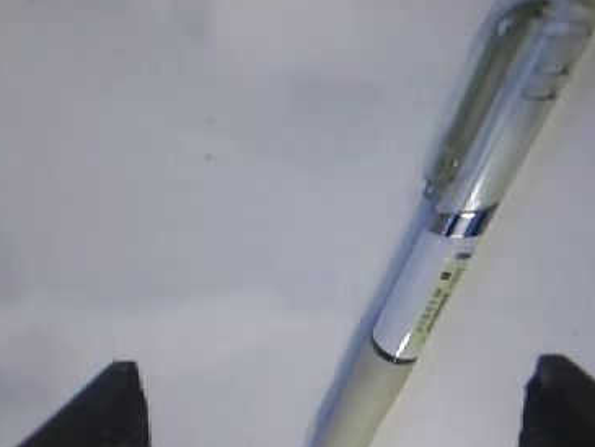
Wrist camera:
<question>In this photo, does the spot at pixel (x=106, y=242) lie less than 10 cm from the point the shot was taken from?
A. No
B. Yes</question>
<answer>A. No</answer>
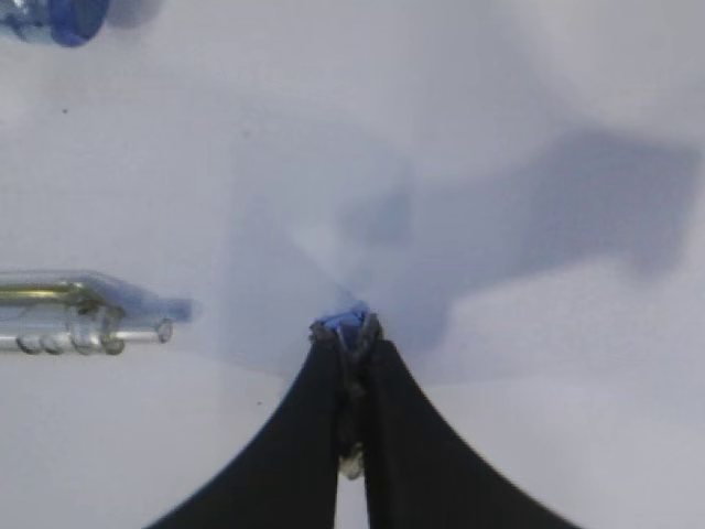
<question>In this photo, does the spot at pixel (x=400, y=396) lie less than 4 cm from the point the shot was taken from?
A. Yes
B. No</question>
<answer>B. No</answer>
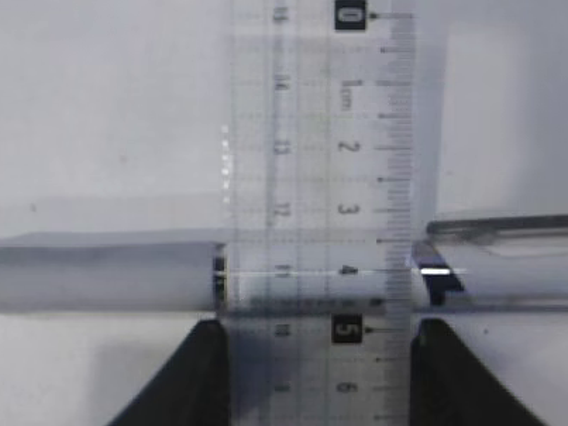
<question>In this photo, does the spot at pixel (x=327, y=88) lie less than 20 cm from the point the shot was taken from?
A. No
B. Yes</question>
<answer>B. Yes</answer>
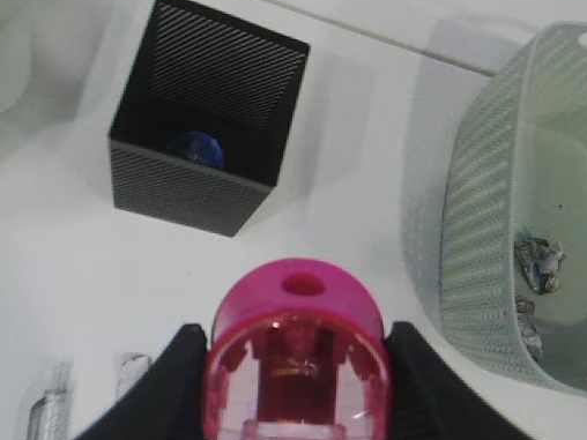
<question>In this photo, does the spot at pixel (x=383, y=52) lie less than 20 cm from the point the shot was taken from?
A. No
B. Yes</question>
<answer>A. No</answer>
